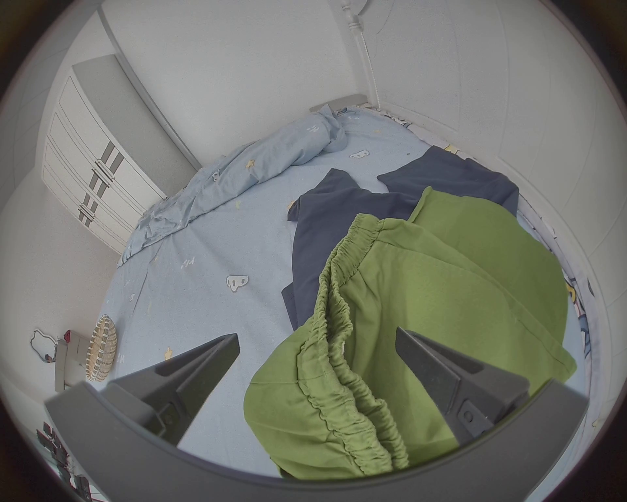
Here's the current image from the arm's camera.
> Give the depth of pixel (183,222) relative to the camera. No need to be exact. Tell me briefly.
Measured from the camera, pixel (183,222) is 549 mm away.
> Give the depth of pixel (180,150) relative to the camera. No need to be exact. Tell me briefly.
Measured from the camera, pixel (180,150) is 1172 mm away.
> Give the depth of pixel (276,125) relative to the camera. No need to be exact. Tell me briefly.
Measured from the camera, pixel (276,125) is 1169 mm away.
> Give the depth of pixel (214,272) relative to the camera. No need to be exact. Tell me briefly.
Measured from the camera, pixel (214,272) is 333 mm away.
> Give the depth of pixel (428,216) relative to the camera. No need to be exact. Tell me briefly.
Measured from the camera, pixel (428,216) is 207 mm away.
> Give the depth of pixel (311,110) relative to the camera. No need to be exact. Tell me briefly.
Measured from the camera, pixel (311,110) is 995 mm away.
